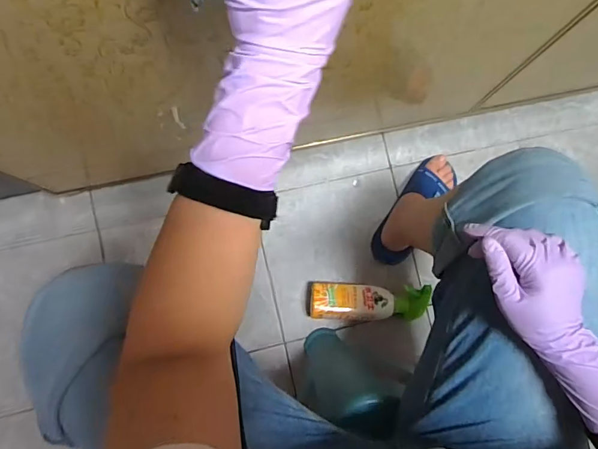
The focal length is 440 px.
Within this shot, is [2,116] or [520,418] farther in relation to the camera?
[2,116]

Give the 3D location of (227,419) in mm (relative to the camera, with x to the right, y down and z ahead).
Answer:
(-50, 140, 320)

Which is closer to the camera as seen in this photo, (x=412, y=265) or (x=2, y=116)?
(x=2, y=116)

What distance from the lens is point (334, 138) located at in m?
0.943

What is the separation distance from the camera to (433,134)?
3.118 ft

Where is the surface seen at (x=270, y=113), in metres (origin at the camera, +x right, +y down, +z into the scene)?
(-0.018, -0.072, 0.287)

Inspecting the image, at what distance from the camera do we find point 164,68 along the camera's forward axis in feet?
1.551

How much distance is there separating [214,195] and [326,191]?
24.52 inches

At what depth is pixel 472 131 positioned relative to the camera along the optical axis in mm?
963

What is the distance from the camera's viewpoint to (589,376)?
1.171 ft

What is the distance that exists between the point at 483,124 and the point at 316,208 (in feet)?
1.410

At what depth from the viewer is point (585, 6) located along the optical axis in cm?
51.5

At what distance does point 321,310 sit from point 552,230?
1.589 feet

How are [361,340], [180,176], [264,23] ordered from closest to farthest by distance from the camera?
[264,23], [180,176], [361,340]

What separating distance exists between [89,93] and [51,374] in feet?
0.954

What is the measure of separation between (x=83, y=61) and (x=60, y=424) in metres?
0.330

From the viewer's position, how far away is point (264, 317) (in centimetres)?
89.3

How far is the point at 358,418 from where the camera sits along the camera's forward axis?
55.1 cm

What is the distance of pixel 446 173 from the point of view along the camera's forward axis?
0.915m

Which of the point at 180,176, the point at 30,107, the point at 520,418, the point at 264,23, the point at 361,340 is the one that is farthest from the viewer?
the point at 361,340

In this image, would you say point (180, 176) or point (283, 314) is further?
point (283, 314)

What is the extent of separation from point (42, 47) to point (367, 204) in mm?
651

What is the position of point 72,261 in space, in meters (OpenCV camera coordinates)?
(-0.432, 0.071, 0.887)
